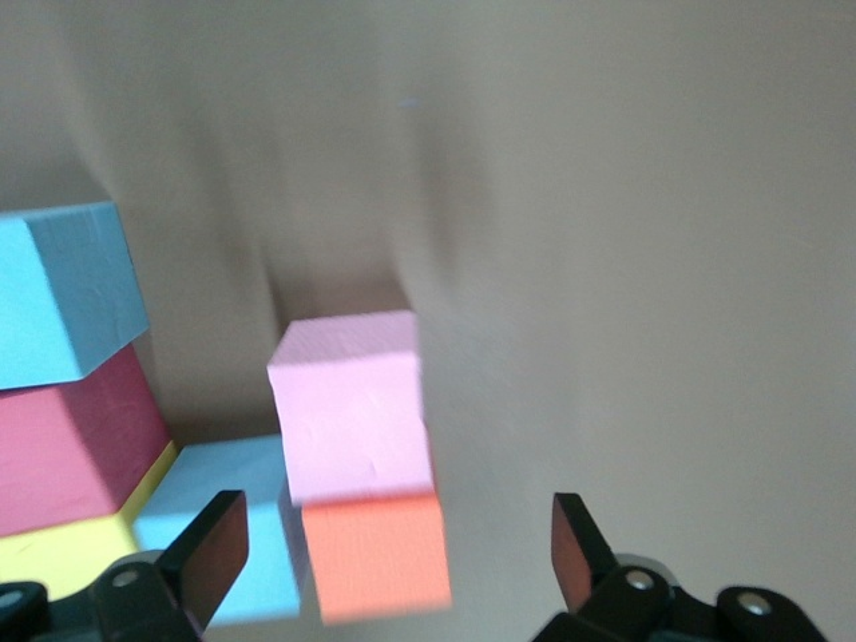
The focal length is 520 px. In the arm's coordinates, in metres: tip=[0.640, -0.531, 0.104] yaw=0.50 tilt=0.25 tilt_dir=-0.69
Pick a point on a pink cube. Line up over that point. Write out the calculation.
Pink cube: at (352, 401)
Going straight down, the gripper lands at: (396, 459)
Error right in the image ≈ -0.015 m
Error up in the image ≈ 0.024 m
Image right, in the arm's axes = (cos(yaw), sin(yaw)) = (cos(0.50), sin(0.50)) = (0.878, 0.479)
Image up, in the arm's axes = (-sin(yaw), cos(yaw)) = (-0.479, 0.878)
Move = error right × image right + error up × image up = -0.015 × (0.878, 0.479) + 0.024 × (-0.479, 0.878) = (-0.025, 0.014) m
Target = tip + move = (0.640, -0.531) + (-0.025, 0.014) = (0.615, -0.517) m
Length of the move = √((-0.025)² + 0.014²) = 0.029 m
Lined up already (within 0.02 m)? 0.029 ≥ 0.02, so no
